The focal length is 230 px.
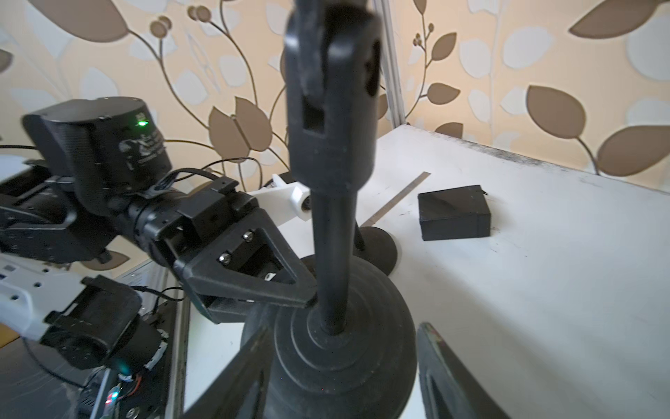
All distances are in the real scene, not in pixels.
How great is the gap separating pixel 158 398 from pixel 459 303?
0.431 meters

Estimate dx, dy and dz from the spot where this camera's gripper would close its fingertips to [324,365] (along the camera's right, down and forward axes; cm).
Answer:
(-1.0, 3.4, 3.7)

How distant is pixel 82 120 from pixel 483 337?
0.409m

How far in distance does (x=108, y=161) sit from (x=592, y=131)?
0.626 metres

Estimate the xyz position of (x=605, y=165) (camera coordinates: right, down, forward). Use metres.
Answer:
(0.437, -0.061, 0.386)

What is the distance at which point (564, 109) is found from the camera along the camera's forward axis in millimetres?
399

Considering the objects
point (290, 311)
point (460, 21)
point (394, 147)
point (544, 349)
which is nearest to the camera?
point (290, 311)

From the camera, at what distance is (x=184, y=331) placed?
414 mm

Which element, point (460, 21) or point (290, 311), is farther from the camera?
point (460, 21)

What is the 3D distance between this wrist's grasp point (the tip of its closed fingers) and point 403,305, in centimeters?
7.7

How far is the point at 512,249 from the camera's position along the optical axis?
1.103ft

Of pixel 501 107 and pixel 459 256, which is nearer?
pixel 459 256

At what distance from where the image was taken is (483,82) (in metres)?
0.496

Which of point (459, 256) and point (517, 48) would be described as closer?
point (459, 256)

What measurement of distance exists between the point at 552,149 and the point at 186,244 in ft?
1.933

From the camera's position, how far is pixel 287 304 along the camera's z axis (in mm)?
151

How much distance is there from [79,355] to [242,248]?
0.331m

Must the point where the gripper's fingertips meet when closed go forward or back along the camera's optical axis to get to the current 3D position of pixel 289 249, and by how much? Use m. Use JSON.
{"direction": "forward", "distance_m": 0.082}

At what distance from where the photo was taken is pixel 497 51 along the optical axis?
1.462 ft

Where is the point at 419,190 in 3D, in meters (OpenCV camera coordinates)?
(0.167, -0.030, 0.496)

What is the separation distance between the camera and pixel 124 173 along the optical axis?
183 millimetres

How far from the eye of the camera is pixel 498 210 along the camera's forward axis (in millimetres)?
394

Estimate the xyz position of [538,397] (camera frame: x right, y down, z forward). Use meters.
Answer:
(0.187, 0.170, 0.221)

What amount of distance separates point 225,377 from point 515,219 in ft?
1.423

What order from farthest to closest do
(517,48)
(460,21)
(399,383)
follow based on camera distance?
(460,21) > (517,48) > (399,383)

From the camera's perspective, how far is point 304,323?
14.5 cm

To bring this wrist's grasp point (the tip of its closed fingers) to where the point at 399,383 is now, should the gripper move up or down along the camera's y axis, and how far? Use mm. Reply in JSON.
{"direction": "down", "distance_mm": 40}
